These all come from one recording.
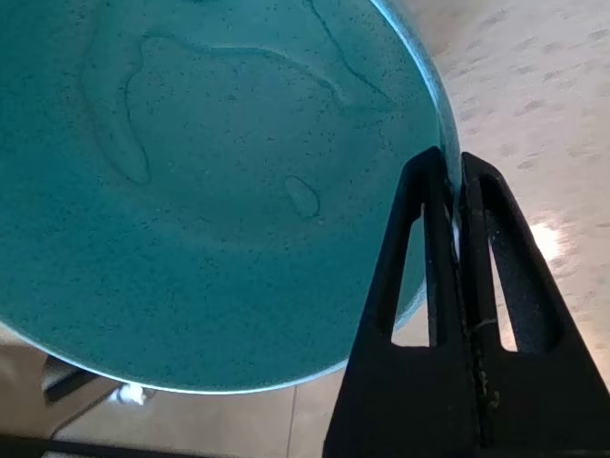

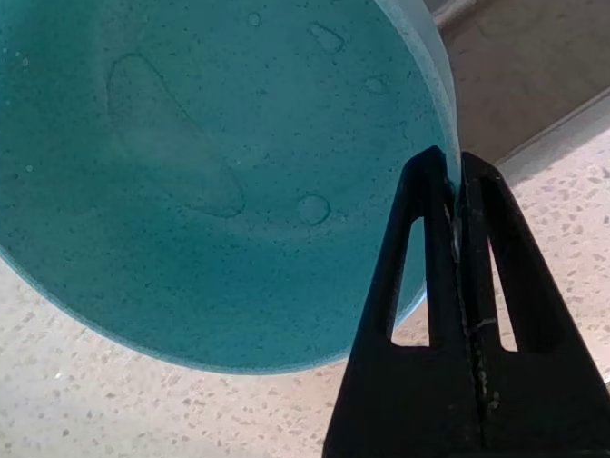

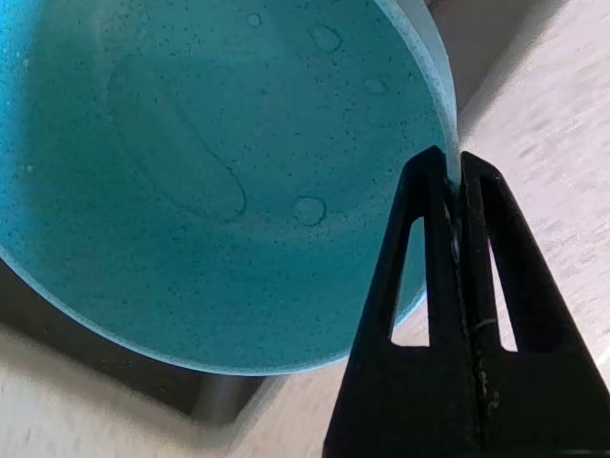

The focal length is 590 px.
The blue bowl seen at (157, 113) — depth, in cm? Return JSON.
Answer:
{"value_cm": 18}
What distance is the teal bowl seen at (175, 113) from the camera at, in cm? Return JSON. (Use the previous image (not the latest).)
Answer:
{"value_cm": 19}
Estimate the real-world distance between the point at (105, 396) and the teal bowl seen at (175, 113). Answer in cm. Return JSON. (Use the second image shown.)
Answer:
{"value_cm": 15}
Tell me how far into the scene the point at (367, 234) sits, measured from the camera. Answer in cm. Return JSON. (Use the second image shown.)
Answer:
{"value_cm": 18}
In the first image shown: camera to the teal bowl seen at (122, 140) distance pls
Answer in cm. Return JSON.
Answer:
{"value_cm": 19}
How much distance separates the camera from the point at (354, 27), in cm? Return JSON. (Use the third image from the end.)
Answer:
{"value_cm": 16}
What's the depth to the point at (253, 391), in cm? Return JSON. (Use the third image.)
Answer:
{"value_cm": 26}
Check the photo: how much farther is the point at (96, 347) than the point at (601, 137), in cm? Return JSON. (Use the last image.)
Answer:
{"value_cm": 11}
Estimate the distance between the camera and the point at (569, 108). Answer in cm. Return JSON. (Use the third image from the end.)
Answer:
{"value_cm": 16}
